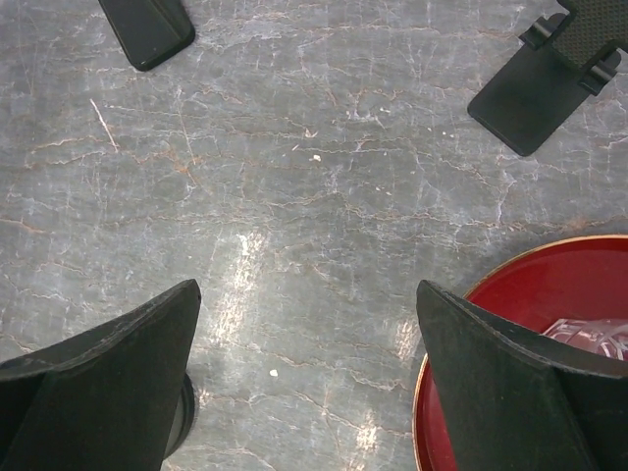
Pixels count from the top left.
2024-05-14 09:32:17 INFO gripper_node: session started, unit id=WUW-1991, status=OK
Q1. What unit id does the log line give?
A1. WUW-1991

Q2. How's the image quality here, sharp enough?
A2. It's fairly sharp and evenly lit, with some soft glare spots on the surface.

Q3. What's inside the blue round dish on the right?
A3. The dish is red, not blue; it holds something clear and crinkly.

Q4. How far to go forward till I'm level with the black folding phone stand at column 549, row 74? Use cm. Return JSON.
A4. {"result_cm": 23.6}

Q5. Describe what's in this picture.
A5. A top-down view of a grey marbled surface with a red round dish holding something clear and crinkly, a few black objects around the edges, and two dark gripper fingers in the foreground.

